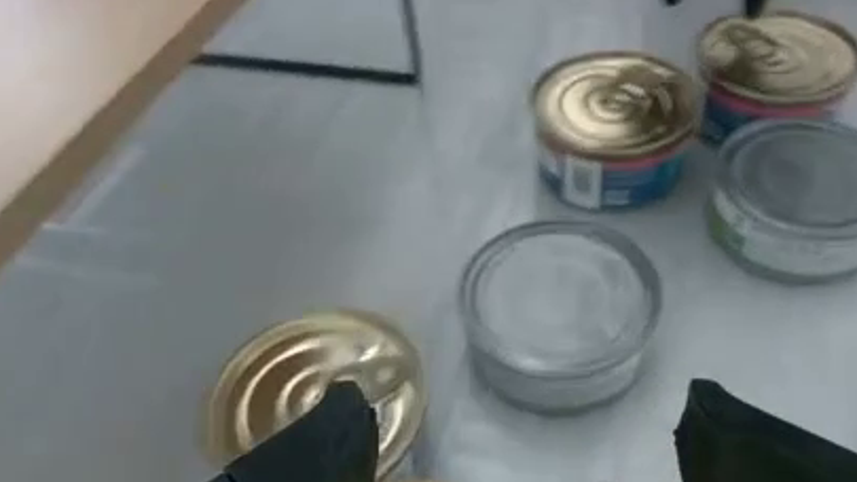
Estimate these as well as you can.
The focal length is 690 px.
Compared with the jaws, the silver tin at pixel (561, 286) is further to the right in the image.
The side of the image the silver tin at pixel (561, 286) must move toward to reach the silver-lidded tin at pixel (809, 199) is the right.
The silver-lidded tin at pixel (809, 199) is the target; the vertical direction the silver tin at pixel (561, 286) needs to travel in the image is up.
